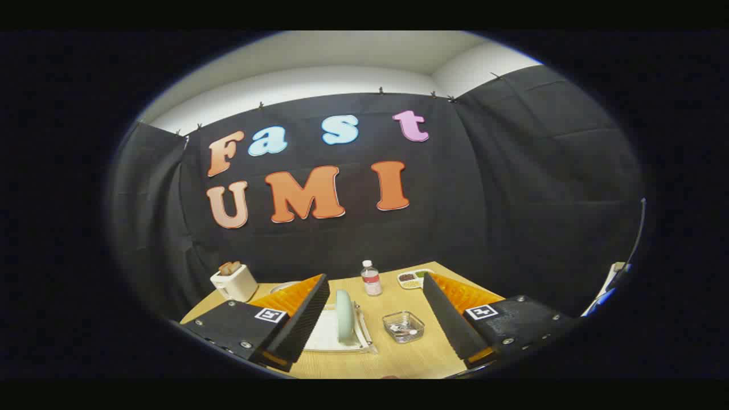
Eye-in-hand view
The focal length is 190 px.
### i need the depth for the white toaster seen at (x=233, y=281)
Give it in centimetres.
50.0 cm

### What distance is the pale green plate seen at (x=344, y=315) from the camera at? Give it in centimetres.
31.0 cm

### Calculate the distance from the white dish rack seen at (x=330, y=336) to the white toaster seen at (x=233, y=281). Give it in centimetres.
41.6 cm

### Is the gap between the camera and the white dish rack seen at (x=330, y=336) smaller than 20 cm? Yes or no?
no

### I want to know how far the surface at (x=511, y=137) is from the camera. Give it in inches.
24.9 in

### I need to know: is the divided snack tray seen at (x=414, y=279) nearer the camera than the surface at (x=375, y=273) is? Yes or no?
no

